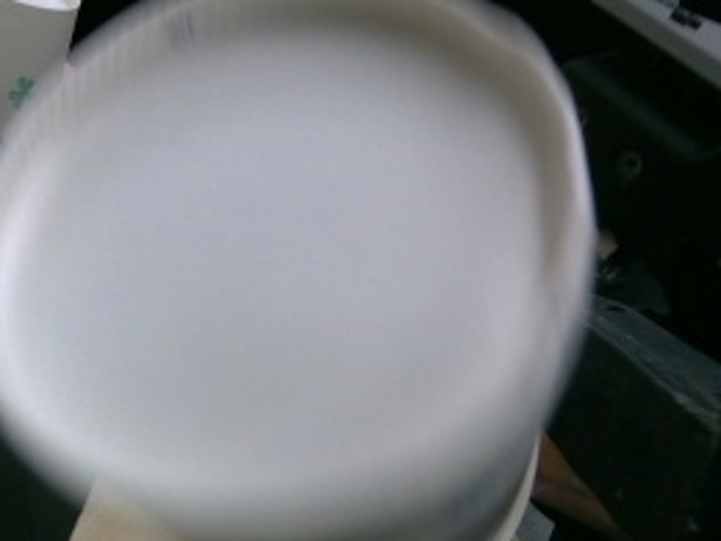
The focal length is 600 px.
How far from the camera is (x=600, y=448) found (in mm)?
82

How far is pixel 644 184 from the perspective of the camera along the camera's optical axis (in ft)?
0.49

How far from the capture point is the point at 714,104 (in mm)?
149

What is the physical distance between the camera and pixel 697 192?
0.15 meters

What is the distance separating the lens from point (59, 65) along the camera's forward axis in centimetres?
15.3

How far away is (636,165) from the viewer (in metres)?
0.15

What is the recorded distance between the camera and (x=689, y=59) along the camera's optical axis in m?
0.14

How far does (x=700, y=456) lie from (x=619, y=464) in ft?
0.03

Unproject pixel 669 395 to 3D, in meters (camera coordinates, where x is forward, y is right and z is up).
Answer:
(0.074, 0.035, -0.014)

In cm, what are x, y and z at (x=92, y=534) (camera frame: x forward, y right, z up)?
(23.1, -11.0, -10.9)

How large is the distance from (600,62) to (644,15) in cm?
1.6

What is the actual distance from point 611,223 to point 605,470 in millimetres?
94

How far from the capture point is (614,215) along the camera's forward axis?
6.29 inches

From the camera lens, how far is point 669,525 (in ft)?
0.24

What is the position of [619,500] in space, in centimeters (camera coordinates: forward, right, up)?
(8.0, 3.2, -2.9)

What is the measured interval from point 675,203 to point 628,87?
0.098 feet
